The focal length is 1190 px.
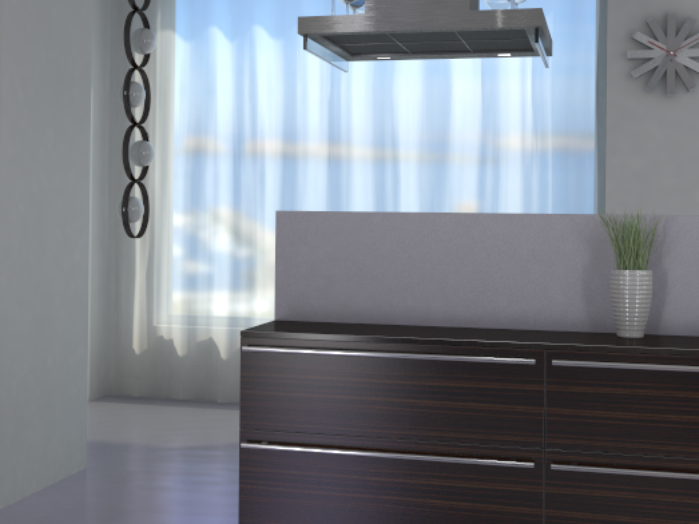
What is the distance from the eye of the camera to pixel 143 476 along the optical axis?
5.77 meters

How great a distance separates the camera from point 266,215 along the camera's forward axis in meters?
7.90

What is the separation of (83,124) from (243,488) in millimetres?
2245

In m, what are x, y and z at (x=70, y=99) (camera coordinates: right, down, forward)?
(-1.35, -0.78, 5.62)

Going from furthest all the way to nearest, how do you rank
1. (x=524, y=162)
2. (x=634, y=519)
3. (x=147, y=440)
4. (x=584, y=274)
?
(x=524, y=162)
(x=147, y=440)
(x=584, y=274)
(x=634, y=519)

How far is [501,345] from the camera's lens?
165 inches

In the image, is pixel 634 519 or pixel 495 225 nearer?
pixel 634 519

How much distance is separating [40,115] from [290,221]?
1375mm

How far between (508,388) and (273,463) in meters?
0.90

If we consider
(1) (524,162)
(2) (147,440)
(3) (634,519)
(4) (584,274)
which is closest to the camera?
(3) (634,519)

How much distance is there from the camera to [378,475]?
4291 millimetres

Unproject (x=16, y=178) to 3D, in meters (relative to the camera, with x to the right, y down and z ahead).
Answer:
(-1.46, -0.37, 5.11)

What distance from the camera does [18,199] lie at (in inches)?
202

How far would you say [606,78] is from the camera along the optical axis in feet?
24.9

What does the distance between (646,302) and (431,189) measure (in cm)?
336

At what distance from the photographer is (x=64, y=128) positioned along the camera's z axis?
557 centimetres

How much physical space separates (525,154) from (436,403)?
354 cm

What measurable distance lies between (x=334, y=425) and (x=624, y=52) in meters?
3.92

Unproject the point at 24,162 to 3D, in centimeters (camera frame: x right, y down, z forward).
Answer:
(-145, -44, 518)

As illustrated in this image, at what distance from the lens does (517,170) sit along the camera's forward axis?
24.6ft

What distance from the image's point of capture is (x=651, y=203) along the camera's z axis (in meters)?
7.30

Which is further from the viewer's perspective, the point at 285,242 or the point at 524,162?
the point at 524,162

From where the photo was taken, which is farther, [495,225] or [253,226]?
[253,226]
